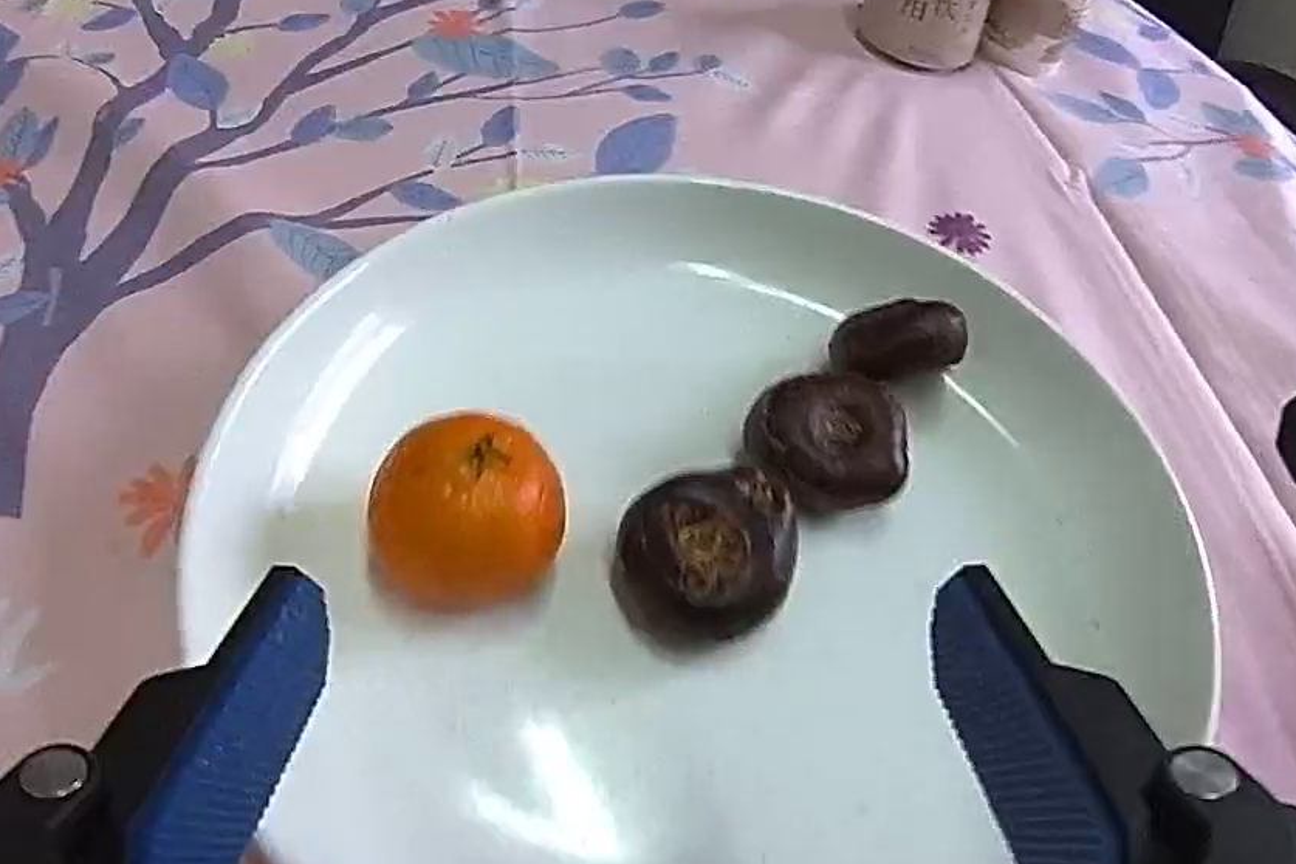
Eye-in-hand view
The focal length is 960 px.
viewer distance to the dark wrinkled fruit at column 835, row 431 - 245 millimeters
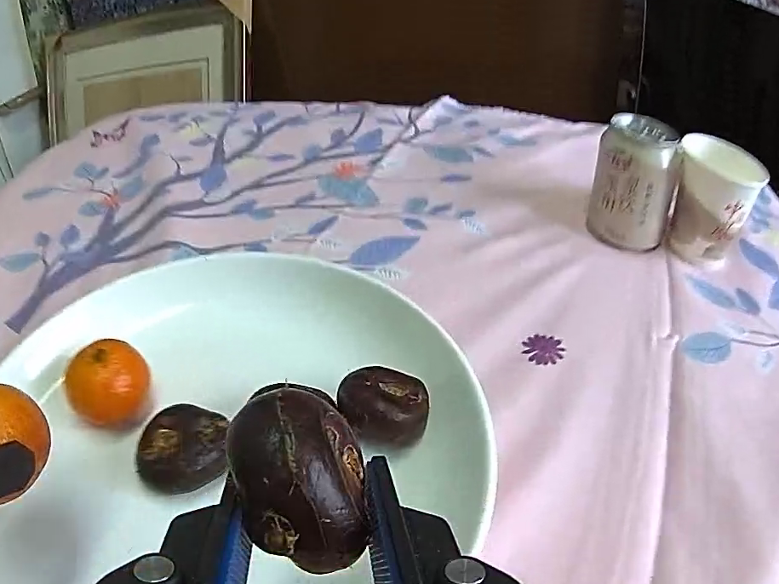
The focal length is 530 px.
viewer distance to the paper cup at column 722, row 183 - 262 millimeters
